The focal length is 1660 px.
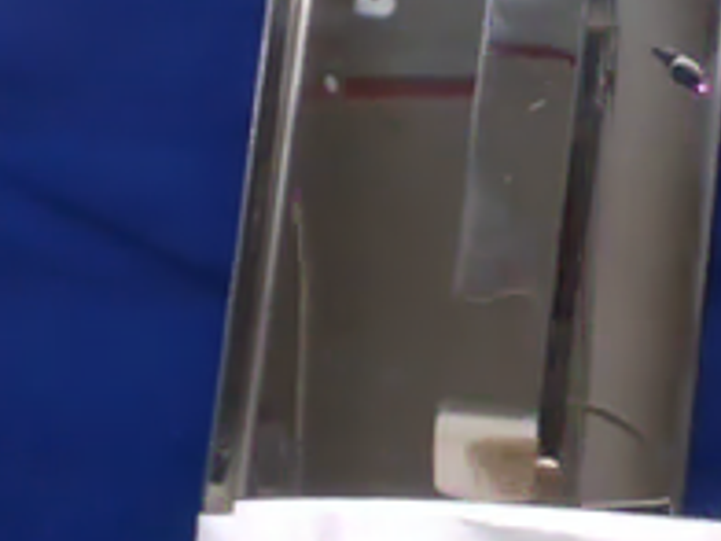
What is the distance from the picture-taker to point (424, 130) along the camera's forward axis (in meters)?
0.368

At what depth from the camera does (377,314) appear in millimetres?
362

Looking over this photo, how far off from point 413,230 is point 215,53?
5.9 cm

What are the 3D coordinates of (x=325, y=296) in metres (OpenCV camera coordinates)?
(-0.007, 0.006, 0.364)

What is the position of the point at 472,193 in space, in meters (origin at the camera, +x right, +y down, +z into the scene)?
(0.021, -0.014, 0.305)

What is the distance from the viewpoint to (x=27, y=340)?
1.207 feet

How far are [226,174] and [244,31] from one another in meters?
0.033

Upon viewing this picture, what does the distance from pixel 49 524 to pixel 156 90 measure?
9.7cm

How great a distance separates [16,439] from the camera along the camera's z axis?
14.35 inches

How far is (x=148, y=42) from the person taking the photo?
0.377 meters

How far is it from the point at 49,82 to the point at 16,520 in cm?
9.5

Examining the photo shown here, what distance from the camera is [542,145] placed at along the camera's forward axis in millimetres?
302

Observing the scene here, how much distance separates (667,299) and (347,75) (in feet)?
0.283

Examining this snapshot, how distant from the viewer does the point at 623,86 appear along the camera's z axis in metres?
0.365

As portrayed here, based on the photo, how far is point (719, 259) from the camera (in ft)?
1.195

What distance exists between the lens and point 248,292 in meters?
0.366

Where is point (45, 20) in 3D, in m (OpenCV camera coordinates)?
(-0.068, -0.055, 0.378)

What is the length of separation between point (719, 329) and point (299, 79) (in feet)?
0.354
